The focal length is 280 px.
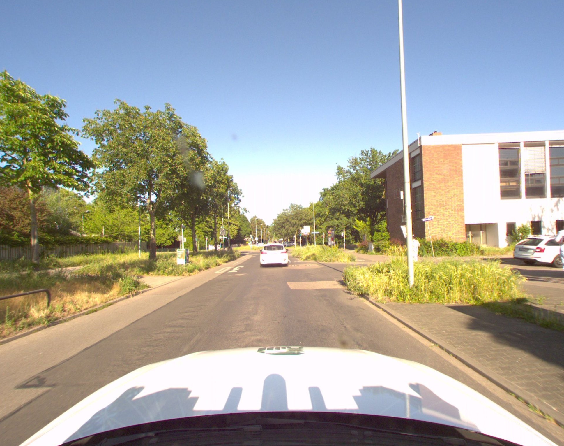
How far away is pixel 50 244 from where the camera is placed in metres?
20.3

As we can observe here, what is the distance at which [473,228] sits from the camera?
26.7 m

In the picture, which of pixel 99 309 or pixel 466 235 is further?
pixel 466 235

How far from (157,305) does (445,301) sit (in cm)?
687

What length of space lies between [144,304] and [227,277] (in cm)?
541

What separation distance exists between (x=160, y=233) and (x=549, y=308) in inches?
3031

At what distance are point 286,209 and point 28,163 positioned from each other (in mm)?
68810

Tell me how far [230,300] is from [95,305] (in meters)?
3.59

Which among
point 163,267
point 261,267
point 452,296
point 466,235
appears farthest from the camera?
point 466,235

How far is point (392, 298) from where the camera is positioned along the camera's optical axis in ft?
22.2

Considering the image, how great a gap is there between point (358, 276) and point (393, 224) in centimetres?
2651

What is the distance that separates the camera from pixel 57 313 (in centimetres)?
616

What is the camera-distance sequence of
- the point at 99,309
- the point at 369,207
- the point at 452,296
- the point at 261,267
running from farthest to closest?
the point at 369,207
the point at 261,267
the point at 99,309
the point at 452,296

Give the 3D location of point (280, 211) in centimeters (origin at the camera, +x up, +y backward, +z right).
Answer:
(287, -7733, -61)

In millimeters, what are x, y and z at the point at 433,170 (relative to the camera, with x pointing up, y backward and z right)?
(4475, -25413, 13292)

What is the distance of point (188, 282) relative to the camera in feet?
38.8

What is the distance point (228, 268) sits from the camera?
17.8 metres

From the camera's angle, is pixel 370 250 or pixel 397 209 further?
pixel 397 209

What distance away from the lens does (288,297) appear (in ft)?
24.1

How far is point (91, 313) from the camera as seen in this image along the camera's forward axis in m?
6.63

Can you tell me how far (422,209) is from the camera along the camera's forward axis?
25543 mm

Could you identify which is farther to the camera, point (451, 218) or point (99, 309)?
point (451, 218)

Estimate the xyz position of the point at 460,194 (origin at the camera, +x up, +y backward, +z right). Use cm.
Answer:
(243, -2533, 1565)
